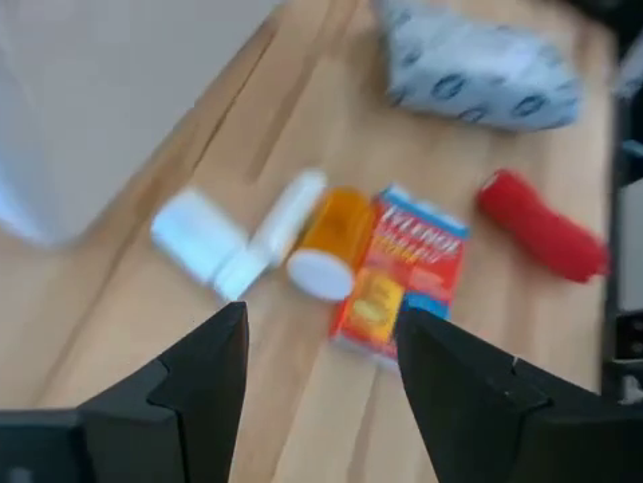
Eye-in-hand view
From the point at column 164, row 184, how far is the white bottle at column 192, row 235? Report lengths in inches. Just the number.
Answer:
2.3
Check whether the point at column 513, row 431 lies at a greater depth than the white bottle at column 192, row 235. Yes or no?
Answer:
no
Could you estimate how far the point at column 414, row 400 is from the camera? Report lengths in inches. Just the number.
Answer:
3.8
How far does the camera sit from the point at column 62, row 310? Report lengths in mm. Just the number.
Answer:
252
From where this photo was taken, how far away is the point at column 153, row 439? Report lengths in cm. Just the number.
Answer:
4.6
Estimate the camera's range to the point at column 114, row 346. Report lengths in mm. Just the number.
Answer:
257
